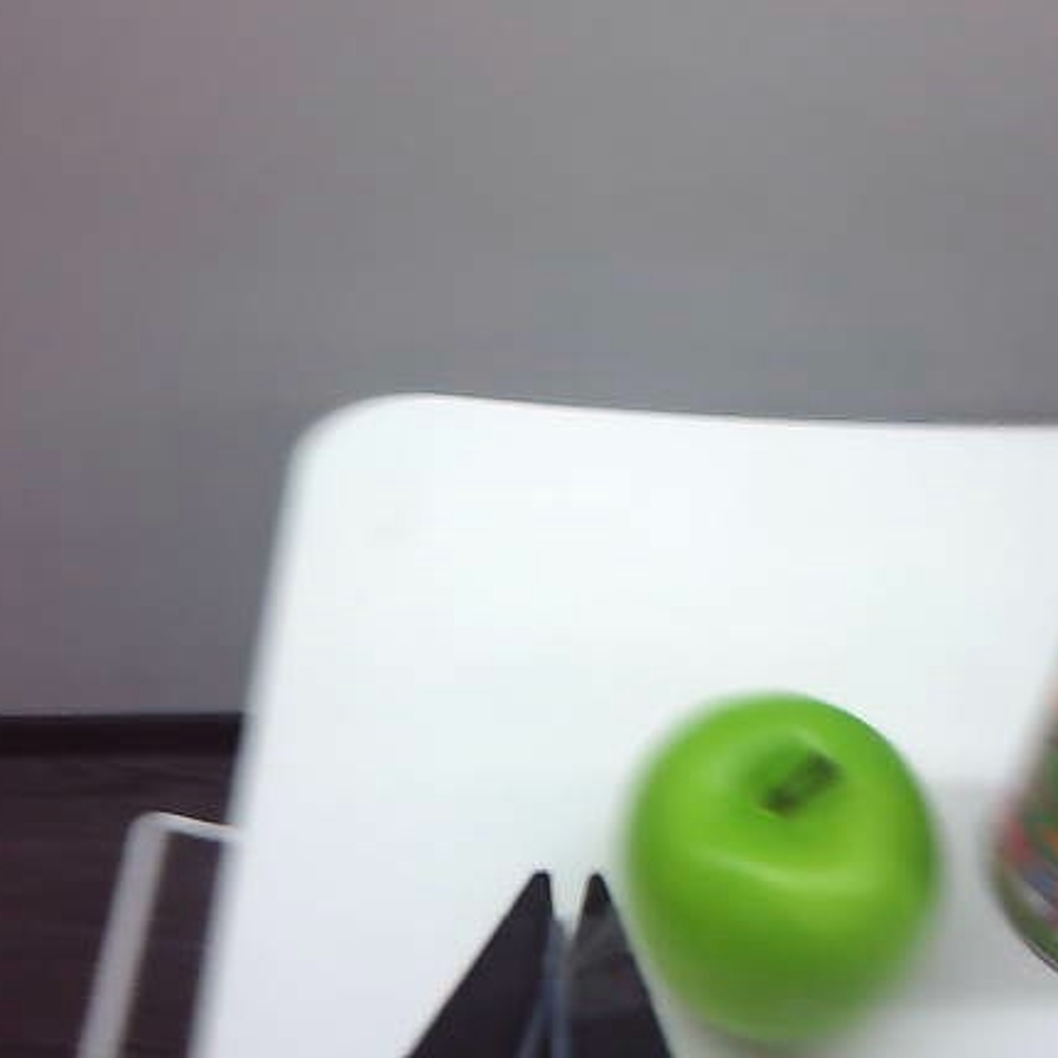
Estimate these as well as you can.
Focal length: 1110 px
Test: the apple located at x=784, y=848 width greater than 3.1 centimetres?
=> yep
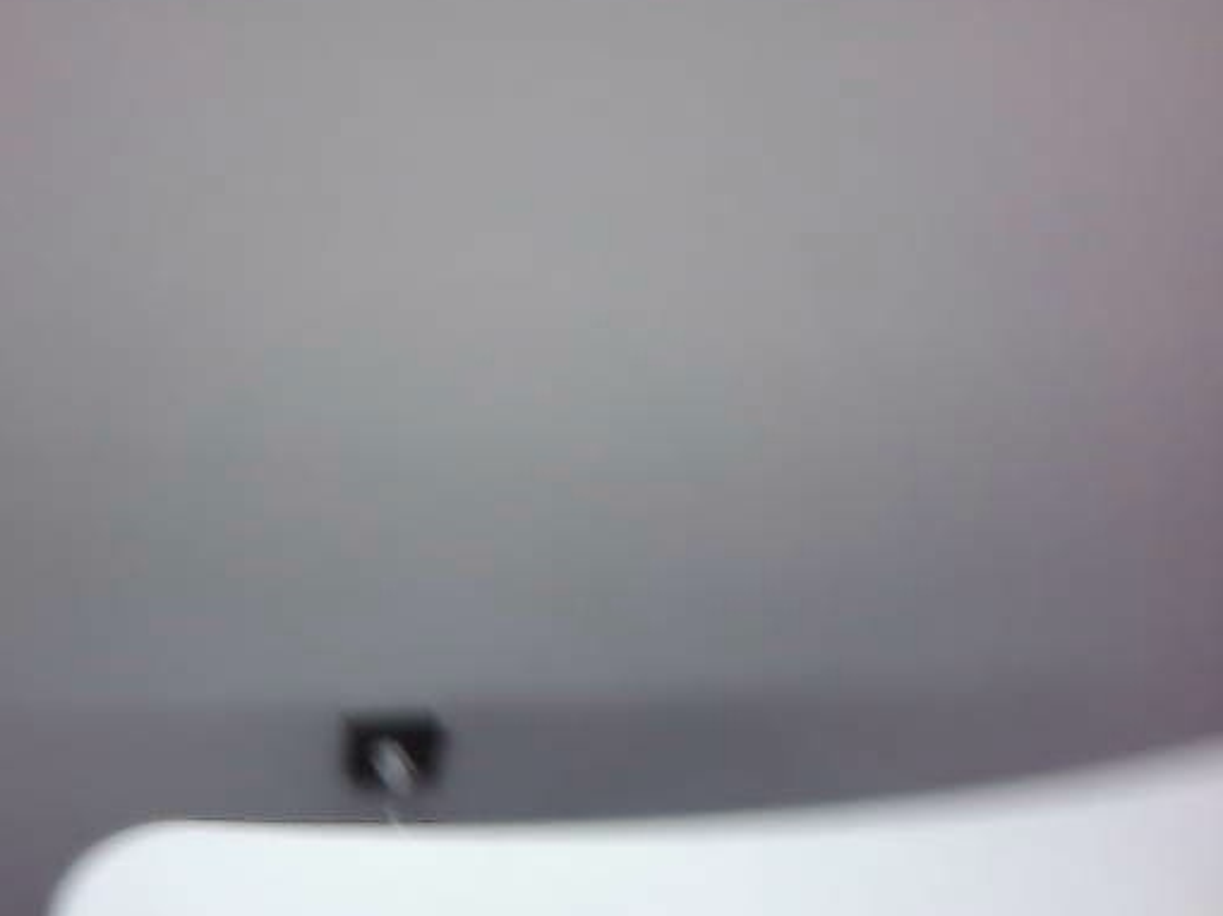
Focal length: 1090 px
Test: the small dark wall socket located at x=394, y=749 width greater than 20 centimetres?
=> nope
